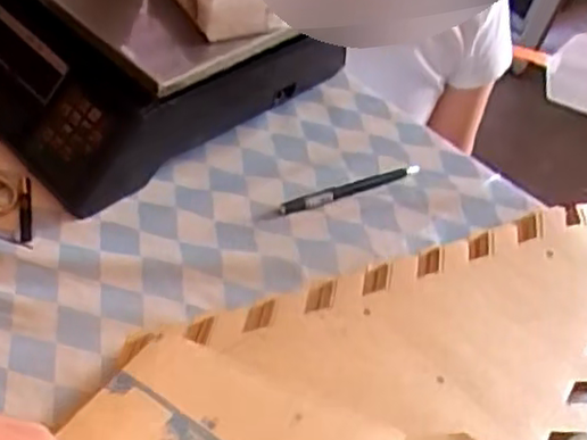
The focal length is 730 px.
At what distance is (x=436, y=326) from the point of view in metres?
0.585

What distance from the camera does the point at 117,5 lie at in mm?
742

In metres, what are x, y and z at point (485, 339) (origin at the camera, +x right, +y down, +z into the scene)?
(0.142, 0.092, 0.584)

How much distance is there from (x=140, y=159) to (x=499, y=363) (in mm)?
324

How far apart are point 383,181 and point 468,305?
0.151m

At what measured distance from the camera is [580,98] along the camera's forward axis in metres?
1.222

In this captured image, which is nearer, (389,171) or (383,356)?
(383,356)

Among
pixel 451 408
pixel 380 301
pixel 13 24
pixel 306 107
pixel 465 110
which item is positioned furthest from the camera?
pixel 465 110

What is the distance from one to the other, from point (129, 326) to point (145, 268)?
5.9 cm

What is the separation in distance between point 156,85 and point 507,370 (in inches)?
13.58

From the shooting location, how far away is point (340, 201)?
0.673 m

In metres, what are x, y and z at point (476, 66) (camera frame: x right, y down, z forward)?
(0.227, -0.195, 1.009)

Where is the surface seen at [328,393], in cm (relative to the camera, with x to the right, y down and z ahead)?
(2.3, 12.2, 51.6)

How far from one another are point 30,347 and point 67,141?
189 mm

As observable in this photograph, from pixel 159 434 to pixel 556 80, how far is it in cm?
96.9

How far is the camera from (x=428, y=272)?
62.2cm

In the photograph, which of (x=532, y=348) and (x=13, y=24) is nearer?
(x=532, y=348)

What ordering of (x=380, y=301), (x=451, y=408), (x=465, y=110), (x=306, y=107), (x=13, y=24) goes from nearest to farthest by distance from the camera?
(x=451, y=408), (x=380, y=301), (x=13, y=24), (x=306, y=107), (x=465, y=110)

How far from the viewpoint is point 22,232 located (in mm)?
579

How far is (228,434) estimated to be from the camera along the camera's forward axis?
18.59 inches

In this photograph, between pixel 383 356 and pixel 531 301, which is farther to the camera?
pixel 531 301

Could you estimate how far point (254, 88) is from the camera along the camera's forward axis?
0.684 m

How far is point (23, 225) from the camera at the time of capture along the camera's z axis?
585 millimetres
